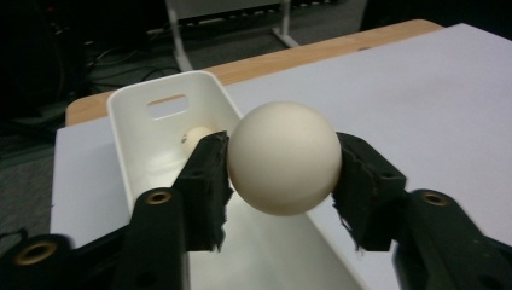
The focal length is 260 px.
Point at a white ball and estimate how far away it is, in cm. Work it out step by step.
Position in the image: (285, 148)
Opposite edges: (227, 158), (341, 158)
Size in the image = 341 − 227 = 114 px
Physical size ≈ 4.0 cm
Depth = focal length × physical size ÷ size in the image = 260 × 4.0 ÷ 114 = 9.1 cm
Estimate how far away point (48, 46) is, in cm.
117.3
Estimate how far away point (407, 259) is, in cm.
6.7
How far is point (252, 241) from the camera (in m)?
0.235
